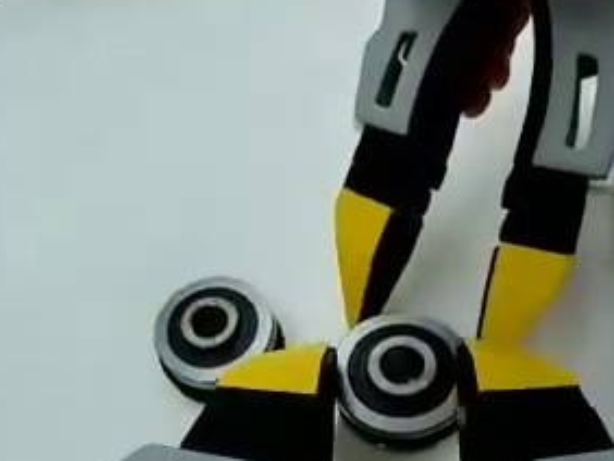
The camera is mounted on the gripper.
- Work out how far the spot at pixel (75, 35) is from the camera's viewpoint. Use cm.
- Roughly 44.3 cm
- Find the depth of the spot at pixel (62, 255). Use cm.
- Roughly 20.5 cm
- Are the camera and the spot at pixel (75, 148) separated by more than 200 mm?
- Yes
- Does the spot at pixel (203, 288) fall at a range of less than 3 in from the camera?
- No
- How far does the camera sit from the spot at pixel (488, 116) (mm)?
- Roughly 240 mm
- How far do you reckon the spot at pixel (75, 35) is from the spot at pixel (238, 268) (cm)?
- Roughly 41.4 cm
